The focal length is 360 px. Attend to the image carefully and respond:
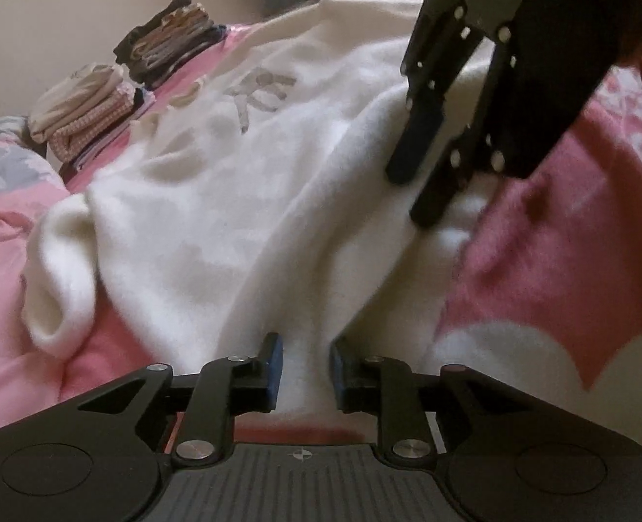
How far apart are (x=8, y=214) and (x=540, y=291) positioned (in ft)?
1.944

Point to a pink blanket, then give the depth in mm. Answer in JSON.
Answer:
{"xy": [570, 228], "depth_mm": 147}

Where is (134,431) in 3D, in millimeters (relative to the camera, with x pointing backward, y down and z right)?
(-59, 34, -36)

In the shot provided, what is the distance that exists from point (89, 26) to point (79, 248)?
154.9 cm

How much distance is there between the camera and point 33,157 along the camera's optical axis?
0.512 meters

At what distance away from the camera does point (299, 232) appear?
162mm

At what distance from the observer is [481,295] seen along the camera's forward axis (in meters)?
0.150

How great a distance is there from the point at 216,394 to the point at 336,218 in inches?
4.26

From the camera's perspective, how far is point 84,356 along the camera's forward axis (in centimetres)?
24.2

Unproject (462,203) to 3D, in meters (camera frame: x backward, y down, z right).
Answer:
(-0.178, -0.030, 0.074)

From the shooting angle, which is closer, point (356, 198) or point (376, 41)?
point (356, 198)

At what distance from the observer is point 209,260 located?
0.235 metres

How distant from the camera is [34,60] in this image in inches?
40.74

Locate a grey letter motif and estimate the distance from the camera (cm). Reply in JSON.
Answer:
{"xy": [261, 92], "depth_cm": 36.4}

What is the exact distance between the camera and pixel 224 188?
28.3cm

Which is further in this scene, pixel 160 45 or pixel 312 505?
pixel 160 45

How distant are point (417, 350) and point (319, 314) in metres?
0.044

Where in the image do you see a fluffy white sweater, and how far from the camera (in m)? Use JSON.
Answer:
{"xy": [204, 180], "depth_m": 0.306}

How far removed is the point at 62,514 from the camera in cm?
3.4

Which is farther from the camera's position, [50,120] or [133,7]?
[133,7]
